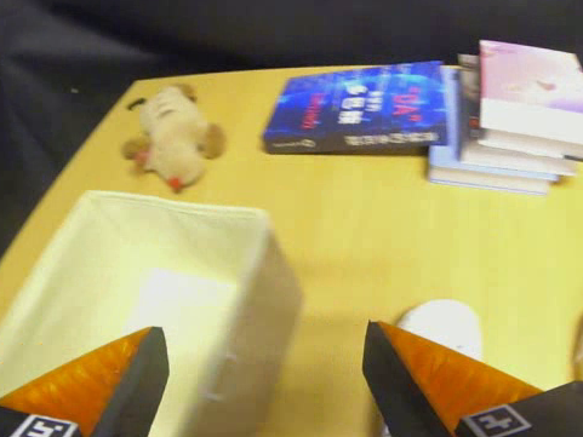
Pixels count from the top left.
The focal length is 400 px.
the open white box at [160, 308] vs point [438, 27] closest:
the open white box at [160, 308]
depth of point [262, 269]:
280 mm
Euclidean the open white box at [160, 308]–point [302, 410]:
211 mm
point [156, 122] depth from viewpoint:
592 mm
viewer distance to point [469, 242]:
424 mm
